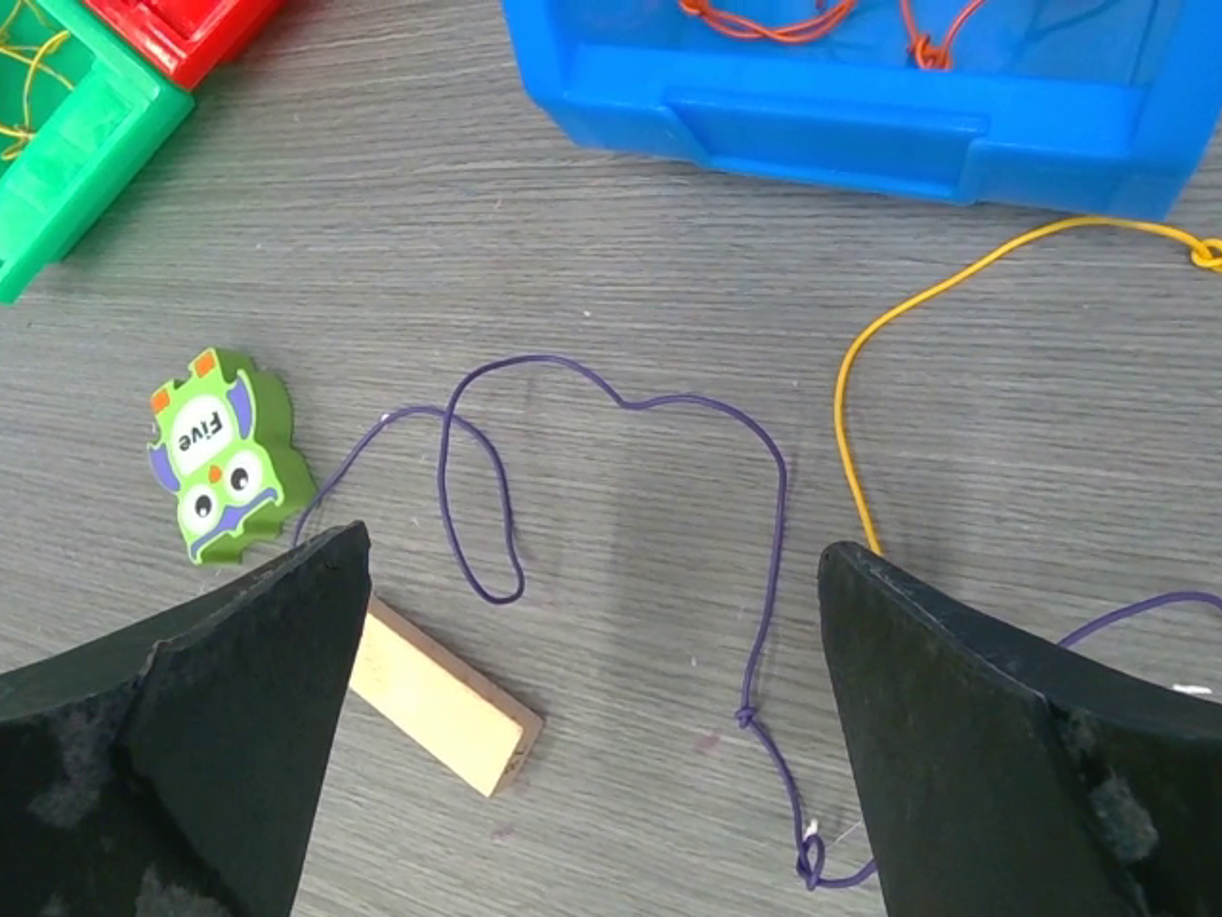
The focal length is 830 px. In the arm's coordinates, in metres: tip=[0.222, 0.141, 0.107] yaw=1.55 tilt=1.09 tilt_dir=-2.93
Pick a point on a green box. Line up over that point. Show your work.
Green box: at (104, 123)
Spot straight below the gripper: (731, 568)
Error right in the image ≈ -0.221 m
Error up in the image ≈ 0.164 m
Image right, in the arm's axes = (cos(yaw), sin(yaw)) = (cos(1.55), sin(1.55)) = (0.021, 1.000)
Image up, in the arm's axes = (-sin(yaw), cos(yaw)) = (-1.000, 0.021)
Move = error right × image right + error up × image up = -0.221 × (0.021, 1.000) + 0.164 × (-1.000, 0.021) = (-0.169, -0.218) m
Goal = tip + move = (0.222, 0.141) + (-0.169, -0.218) = (0.053, -0.077) m
Length of the move = √((-0.169)² + (-0.218)²) = 0.276 m
Already lined up (within 0.02 m)? 0.276 ≥ 0.02, so no
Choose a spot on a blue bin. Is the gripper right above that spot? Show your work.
Blue bin: at (1070, 113)
Spot straight below the gripper: (731, 568)
Error right in the image ≈ 0.087 m
Error up in the image ≈ 0.087 m
Image right, in the arm's axes = (cos(yaw), sin(yaw)) = (cos(1.55), sin(1.55)) = (0.021, 1.000)
Image up, in the arm's axes = (-sin(yaw), cos(yaw)) = (-1.000, 0.021)
Move = error right × image right + error up × image up = 0.087 × (0.021, 1.000) + 0.087 × (-1.000, 0.021) = (-0.085, 0.089) m
Goal = tip + move = (0.222, 0.141) + (-0.085, 0.089) = (0.137, 0.230) m
Length of the move = √((-0.085)² + 0.089²) = 0.123 m
Lined up (within 0.02 m)? 0.123 ≥ 0.02, so no
